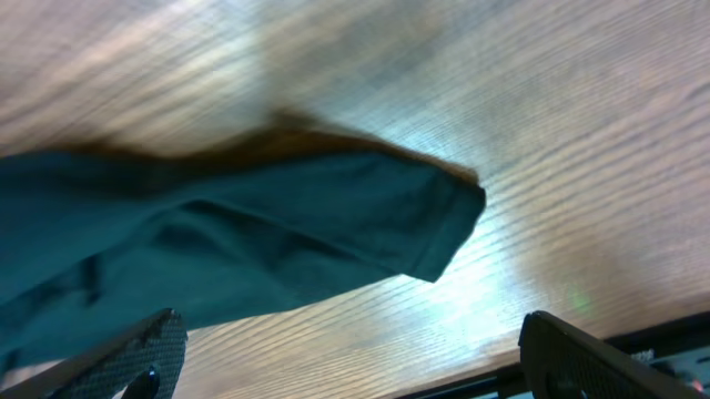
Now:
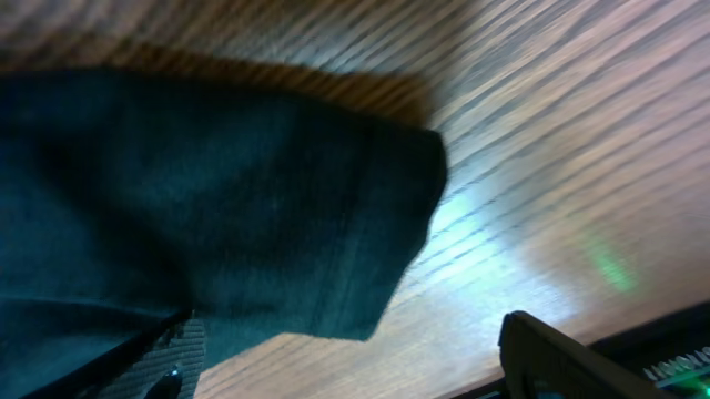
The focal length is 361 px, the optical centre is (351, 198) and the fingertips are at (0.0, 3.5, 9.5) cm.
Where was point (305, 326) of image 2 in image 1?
[410, 267]
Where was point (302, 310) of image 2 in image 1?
[411, 258]
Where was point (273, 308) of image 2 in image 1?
[398, 255]
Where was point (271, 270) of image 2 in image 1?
[405, 232]
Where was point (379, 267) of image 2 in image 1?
[450, 241]
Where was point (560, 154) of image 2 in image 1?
[536, 209]
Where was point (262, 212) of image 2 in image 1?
[409, 206]
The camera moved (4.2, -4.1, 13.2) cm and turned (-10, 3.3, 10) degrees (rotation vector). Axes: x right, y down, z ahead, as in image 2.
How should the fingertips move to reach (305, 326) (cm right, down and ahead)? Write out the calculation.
In image 1: (410, 267)
Lens distortion: small
Corrected for the turn = (410, 267) rotated by (10, -3.3, -10) degrees = (394, 194)
Shift in y = 194 - 326 = -132 px
Pixels from centre = 194 - 198 = -4 px
Depth = (focal length * move down - pixels from centre * move ahead) / shift = (361 * (-4.1) - (-4) * 13.2) / (-132) = (-1480.1 - (-52.8)) / (-132) = -1427.3 / (-132) = 10.8 cm
Right of the camera = (x - centre x) * depth / focal length = (305 - 351) * 10.8 / 361 = -1.4 cm
Down from the camera = (y - centre y) * depth / focal length = (326 - 198) * 10.8 / 361 = 3.8 cm
Offset = (right, down, depth) - fingertips = (-1.4, 3.8, 10.8) - (0.0, 3.5, 9.5) = (-1.4, 0.3, 1.3) cm
If I closed now, would that point be between the fingertips? maybe
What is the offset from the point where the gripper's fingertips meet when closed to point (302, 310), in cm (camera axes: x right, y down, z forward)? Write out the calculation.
In image 1: (411, 258)
Lens distortion: small
Corrected for the turn = (411, 258) rotated by (10, -3.3, -10) degrees = (393, 185)
Shift in y = 185 - 310 = -125 px
Pixels from centre = 185 - 198 = -13 px
Depth = (focal length * move down - pixels from centre * move ahead) / shift = (361 * (-4.1) - (-13) * 13.2) / (-125) = (-1480.1 - (-171.6)) / (-125) = -1308.5 / (-125) = 10.5 cm
Right of the camera = (x - centre x) * depth / focal length = (302 - 351) * 10.5 / 361 = -1.4 cm
Down from the camera = (y - centre y) * depth / focal length = (310 - 198) * 10.5 / 361 = 3.3 cm
Offset = (right, down, depth) - fingertips = (-1.4, 3.3, 10.5) - (0.0, 3.5, 9.5) = (-1.4, -0.2, 1.0) cm
If I closed now, would that point be between the fingertips? maybe
